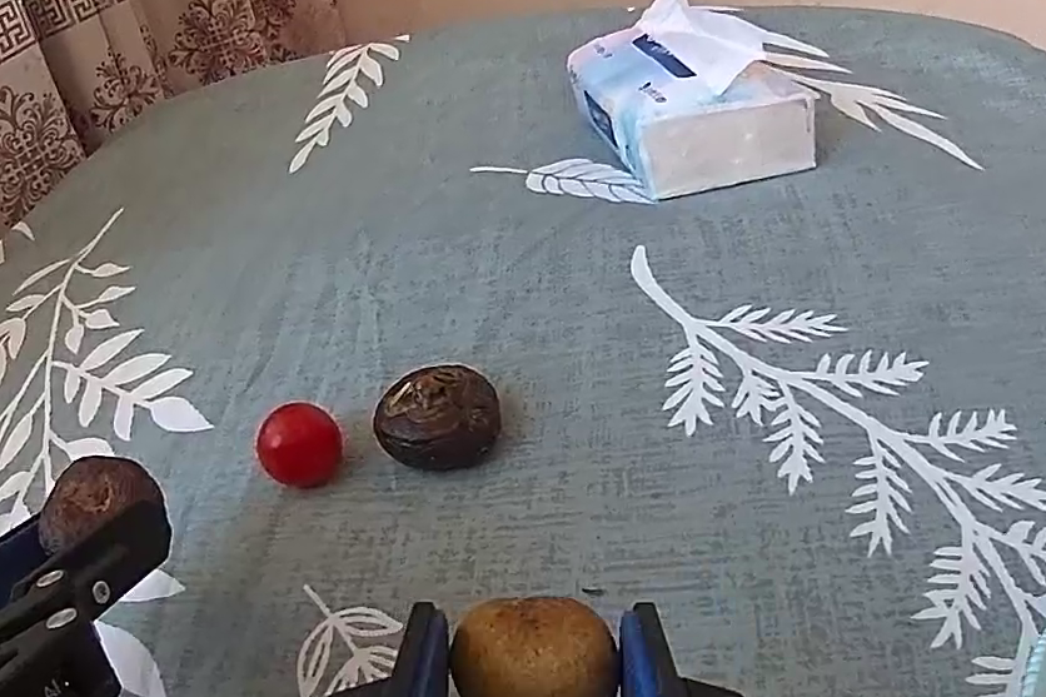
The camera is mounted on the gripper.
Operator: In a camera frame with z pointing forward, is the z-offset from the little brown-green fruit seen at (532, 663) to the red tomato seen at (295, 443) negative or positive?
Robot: positive
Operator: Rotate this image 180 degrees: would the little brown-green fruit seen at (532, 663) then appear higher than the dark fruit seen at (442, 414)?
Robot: yes
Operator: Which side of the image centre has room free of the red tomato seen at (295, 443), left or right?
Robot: right
